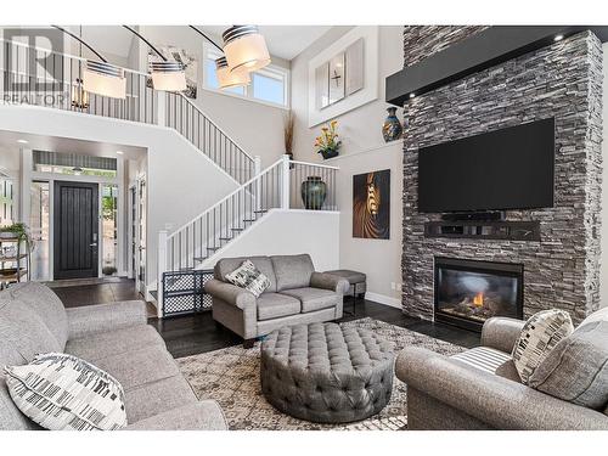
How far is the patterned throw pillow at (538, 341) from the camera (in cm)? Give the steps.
Endpoints: (568, 312), (516, 371)
True span ≈ 37.8 cm
Apparent span = √((568 − 516)² + (371 − 312)²) = 79 px
Focal length ≈ 330 px
Distance = focal length × true span ÷ apparent span = 330 × 37.8 ÷ 79 = 157.9 cm
